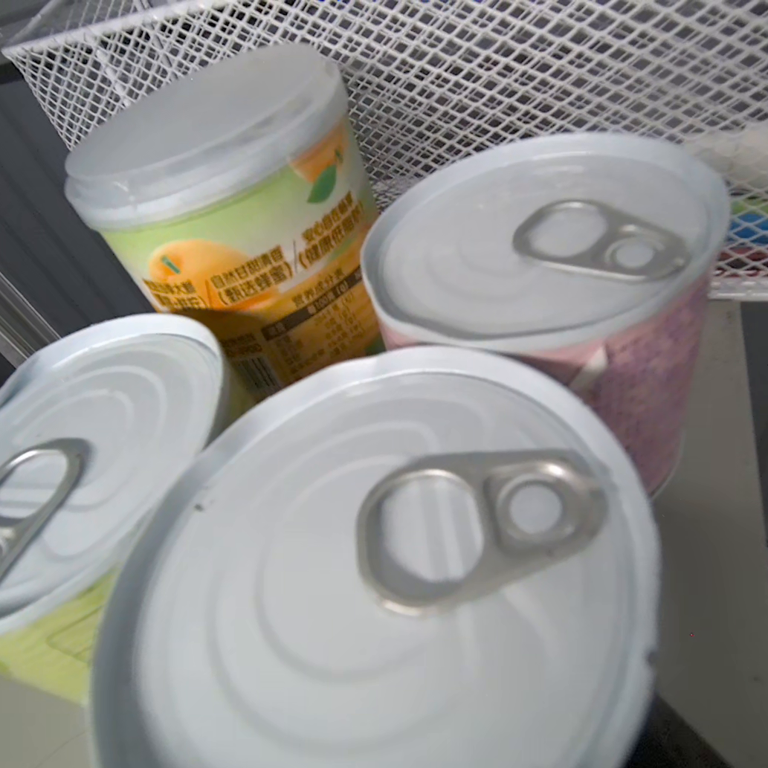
From the wrist cam's point of view, where is the pink can relative to the gripper's aim, horizontally and vertically? Measure in centimetres. Roughly is fine. Use signs: + is right and up. (+2, +7)
If the gripper moves 9 cm in the direction it points, is it still short of the pink can, or not? Nope.
